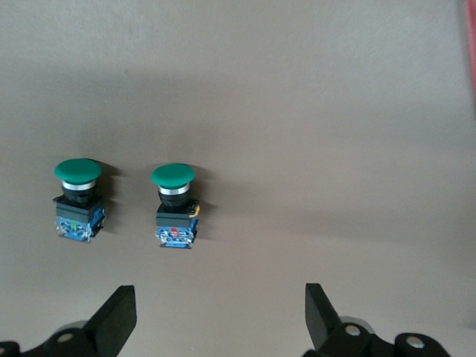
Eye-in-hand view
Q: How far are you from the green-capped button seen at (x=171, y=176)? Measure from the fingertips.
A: 0.125 m.
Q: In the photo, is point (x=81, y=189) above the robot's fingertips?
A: Yes.
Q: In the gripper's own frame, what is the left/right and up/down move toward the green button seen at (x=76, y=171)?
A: 0.140 m to the left / 0.063 m up.
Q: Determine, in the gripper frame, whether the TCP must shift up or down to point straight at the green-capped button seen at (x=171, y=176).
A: Up.
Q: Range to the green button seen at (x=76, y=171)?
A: 0.264 m.
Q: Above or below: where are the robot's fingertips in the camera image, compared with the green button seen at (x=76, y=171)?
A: Below.
